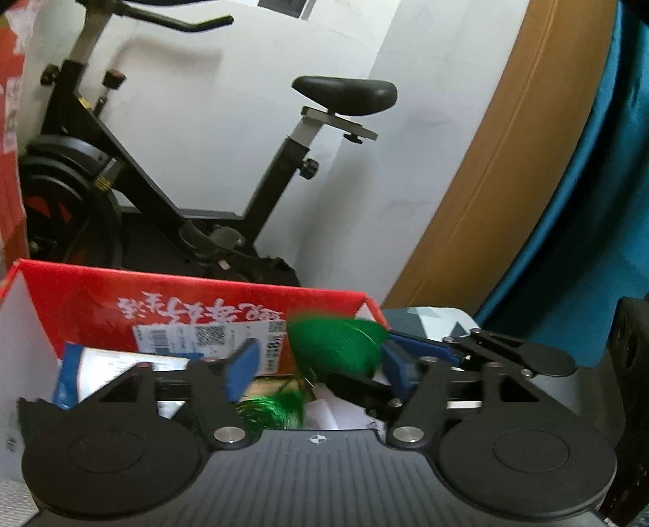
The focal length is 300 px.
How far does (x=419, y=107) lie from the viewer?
66.0 cm

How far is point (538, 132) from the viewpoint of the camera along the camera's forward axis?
45.8cm

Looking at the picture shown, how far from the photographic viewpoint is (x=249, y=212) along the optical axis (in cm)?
74.9

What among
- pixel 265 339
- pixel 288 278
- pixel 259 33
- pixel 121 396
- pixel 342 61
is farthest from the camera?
pixel 288 278

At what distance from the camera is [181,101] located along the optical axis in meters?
0.732

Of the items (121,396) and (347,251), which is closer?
(121,396)

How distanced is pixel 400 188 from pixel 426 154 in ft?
0.376

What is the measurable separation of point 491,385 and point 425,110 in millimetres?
743

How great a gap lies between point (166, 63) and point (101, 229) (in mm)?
515

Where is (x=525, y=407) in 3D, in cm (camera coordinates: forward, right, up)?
(6.0, 5.4, -3.5)

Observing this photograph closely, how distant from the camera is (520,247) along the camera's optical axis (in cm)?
68.9

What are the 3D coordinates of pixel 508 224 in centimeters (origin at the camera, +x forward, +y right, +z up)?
(60.7, 44.4, 11.6)

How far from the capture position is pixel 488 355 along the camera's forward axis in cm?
16.9

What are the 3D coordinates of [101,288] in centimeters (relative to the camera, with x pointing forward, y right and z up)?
(17.8, -15.7, -1.1)

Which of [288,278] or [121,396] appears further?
[288,278]

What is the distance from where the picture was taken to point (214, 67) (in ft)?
2.311

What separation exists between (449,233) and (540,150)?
300mm

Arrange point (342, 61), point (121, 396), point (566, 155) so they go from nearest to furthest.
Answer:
point (121, 396), point (566, 155), point (342, 61)

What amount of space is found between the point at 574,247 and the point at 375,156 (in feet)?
2.012

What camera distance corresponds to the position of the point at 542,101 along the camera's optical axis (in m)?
0.410

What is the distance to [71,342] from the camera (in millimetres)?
190

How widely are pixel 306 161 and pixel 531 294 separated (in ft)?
2.319

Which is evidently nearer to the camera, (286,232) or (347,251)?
(347,251)
